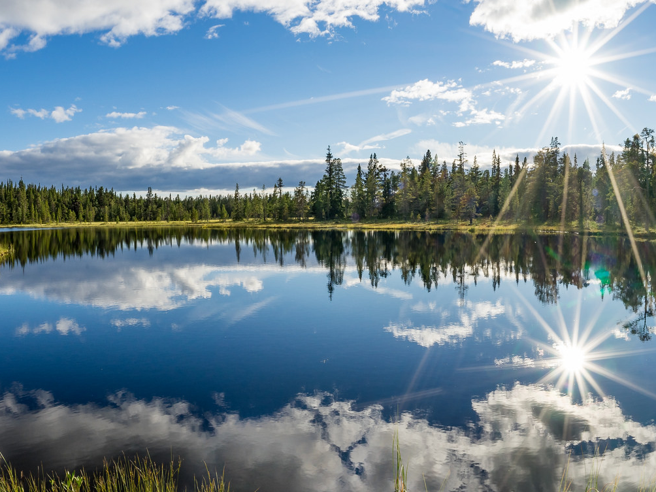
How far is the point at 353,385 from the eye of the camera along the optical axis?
51.3 ft

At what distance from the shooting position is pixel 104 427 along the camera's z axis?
12911 mm

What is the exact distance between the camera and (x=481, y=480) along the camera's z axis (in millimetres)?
9801

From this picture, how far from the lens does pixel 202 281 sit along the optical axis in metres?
40.1

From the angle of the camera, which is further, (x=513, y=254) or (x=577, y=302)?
(x=513, y=254)

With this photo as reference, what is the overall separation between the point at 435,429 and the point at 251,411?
508 centimetres

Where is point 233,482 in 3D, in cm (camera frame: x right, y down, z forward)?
(-184, 478, 1006)

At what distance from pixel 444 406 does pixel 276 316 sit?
47.0ft

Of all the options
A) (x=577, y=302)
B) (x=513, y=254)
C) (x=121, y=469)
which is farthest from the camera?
(x=513, y=254)

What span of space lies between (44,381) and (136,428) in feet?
19.3

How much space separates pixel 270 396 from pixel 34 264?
4762 cm

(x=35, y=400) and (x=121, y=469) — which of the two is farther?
(x=35, y=400)

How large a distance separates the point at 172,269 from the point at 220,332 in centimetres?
2753

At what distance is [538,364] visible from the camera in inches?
686

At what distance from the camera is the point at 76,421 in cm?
1332

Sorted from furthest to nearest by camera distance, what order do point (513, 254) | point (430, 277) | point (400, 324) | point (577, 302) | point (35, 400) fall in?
point (513, 254) → point (430, 277) → point (577, 302) → point (400, 324) → point (35, 400)

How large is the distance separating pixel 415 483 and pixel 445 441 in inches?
81.3

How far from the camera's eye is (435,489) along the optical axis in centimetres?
955

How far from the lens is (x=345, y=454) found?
36.7ft

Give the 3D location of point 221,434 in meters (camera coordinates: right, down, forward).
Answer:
(-2.57, 4.69, 12.38)

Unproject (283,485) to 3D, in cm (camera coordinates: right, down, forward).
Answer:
(-85, 483, 1000)

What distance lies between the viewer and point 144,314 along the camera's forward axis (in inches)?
1091

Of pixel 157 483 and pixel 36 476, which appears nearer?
pixel 157 483
